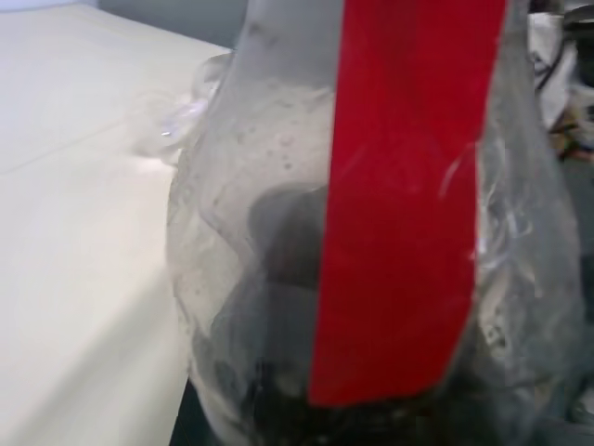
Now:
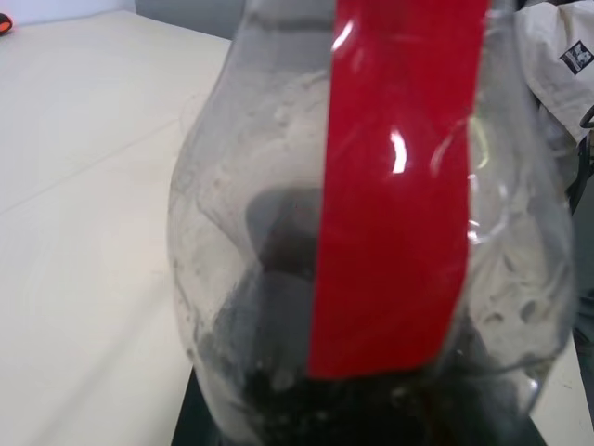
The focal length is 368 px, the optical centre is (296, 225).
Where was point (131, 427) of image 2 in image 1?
[69, 428]
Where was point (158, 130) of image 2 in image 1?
[113, 137]
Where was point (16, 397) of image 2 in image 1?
out of view
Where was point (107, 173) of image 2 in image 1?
[57, 180]
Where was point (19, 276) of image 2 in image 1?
out of view
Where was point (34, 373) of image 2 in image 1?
out of view
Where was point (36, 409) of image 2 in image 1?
out of view
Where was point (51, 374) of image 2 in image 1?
out of view
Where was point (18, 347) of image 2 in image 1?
out of view
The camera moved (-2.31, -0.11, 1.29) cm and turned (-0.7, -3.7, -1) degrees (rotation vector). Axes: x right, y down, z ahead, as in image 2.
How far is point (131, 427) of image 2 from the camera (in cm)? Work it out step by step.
Match in image 1: (69, 428)
Lens distortion: small
Without the rotation = (69, 428) rotated by (0.7, 3.7, 1) degrees = (99, 411)
Parallax in x = 99 − 131 = -32 px
Pixels from centre = 99 − 296 = -197 px
Depth = (focal length × move right − pixels from centre × move ahead) ÷ parallax = (368 × (-2.31) − (-197) × 1.29) ÷ (-32) = (-850.08 − (-254.13)) ÷ (-32) = -595.95 ÷ (-32) = 18.6 cm
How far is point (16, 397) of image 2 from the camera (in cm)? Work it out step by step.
Match in image 1: out of view, so can't triangulate
Depth ≈ 17.8 cm
